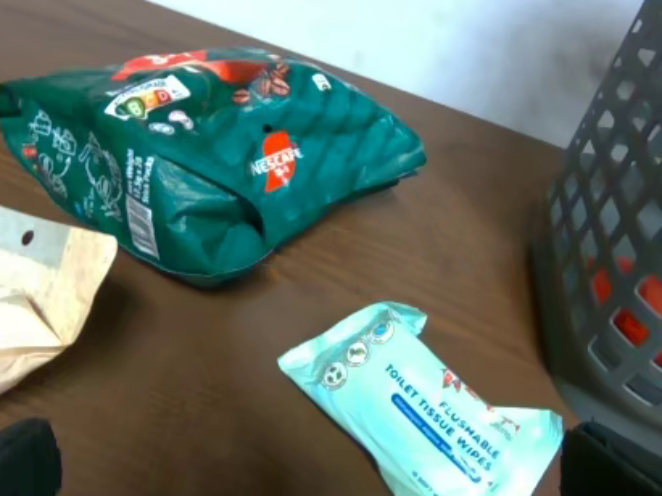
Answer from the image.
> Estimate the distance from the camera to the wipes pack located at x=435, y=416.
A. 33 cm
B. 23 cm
B
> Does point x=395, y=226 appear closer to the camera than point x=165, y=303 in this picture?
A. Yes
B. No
B
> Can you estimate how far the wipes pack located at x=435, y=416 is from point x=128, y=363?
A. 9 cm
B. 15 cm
B
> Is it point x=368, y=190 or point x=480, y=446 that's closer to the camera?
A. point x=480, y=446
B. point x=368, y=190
A
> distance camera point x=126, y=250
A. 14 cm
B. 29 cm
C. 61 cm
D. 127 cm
B
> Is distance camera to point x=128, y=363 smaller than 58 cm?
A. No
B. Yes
B
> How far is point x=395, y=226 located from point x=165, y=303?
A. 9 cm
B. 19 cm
B
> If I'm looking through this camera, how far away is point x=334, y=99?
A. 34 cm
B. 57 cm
A
